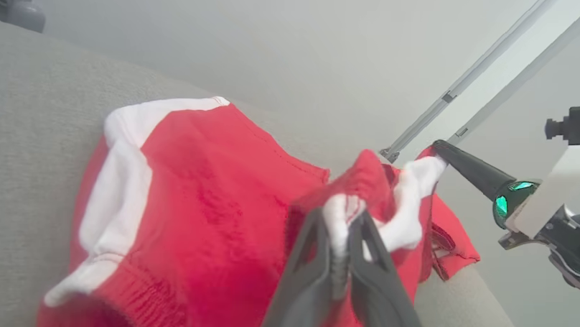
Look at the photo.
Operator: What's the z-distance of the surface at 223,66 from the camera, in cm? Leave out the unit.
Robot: 73.0
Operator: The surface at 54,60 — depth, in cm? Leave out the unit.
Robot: 29.4
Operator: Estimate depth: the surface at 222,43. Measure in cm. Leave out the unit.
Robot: 69.5
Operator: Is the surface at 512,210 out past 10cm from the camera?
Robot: Yes.
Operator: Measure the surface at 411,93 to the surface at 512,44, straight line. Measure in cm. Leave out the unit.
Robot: 31.8
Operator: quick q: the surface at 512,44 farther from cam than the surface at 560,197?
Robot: Yes.
